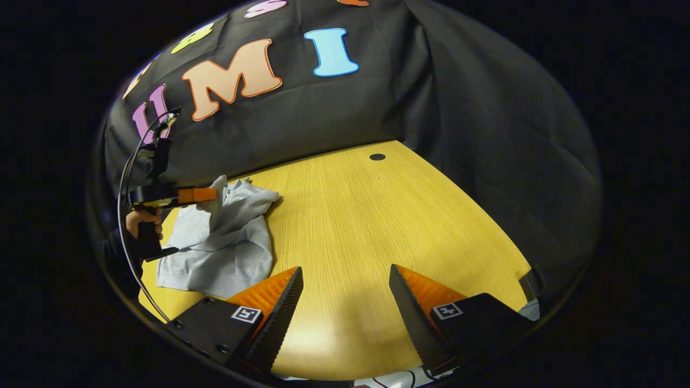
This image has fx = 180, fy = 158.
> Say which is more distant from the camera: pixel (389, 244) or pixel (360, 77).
Pixel (360, 77).
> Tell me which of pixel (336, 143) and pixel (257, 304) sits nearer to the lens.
Pixel (257, 304).
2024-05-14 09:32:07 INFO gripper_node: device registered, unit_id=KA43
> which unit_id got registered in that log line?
The registered unit_id is KA43.
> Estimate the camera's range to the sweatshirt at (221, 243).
12.3 inches.
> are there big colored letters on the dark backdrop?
Yes, several of them
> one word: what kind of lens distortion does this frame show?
Fisheye
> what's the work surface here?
A light wood-grain table
